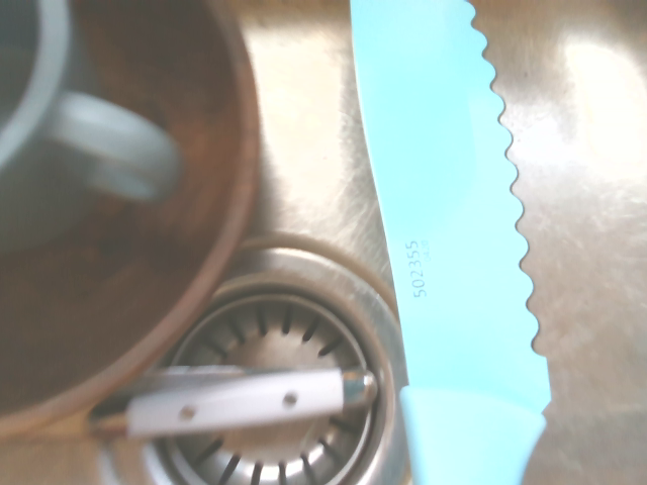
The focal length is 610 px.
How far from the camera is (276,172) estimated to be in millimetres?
256

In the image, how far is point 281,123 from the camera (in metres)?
0.260
